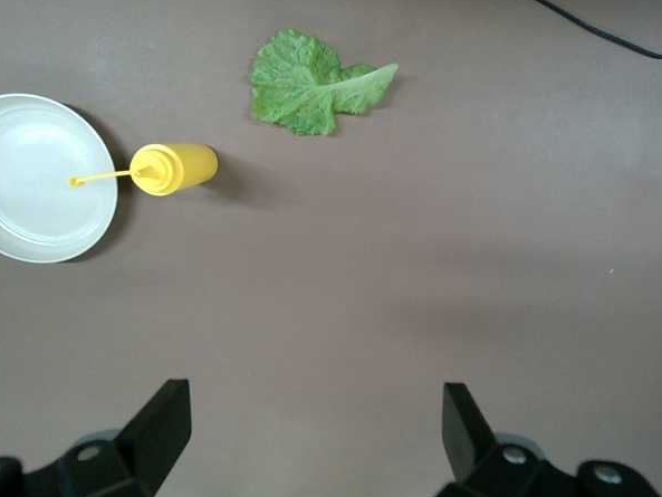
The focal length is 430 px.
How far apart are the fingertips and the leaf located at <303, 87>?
~16.2 in

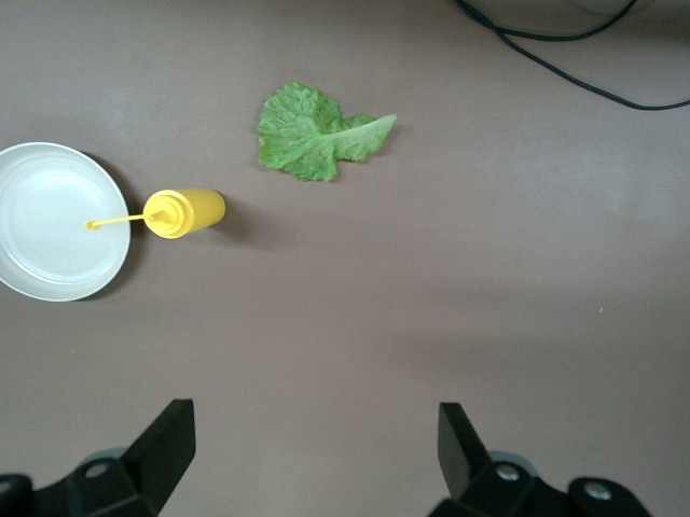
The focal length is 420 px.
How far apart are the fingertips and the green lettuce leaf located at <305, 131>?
~16.2 in

